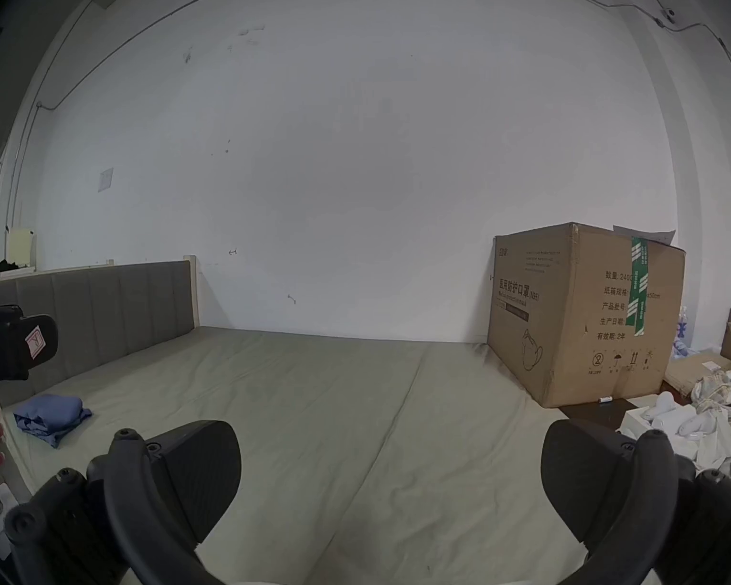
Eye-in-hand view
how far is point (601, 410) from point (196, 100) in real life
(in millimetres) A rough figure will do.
2379 millimeters.

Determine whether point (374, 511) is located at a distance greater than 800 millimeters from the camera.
No.

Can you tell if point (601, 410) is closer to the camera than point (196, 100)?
Yes.

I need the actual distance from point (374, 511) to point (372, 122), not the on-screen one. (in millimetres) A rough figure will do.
1383 millimeters.

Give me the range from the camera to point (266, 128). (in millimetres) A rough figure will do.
1182 millimeters.

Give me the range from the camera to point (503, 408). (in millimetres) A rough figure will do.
605 millimeters.

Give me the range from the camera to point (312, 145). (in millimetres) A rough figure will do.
1169 millimeters.

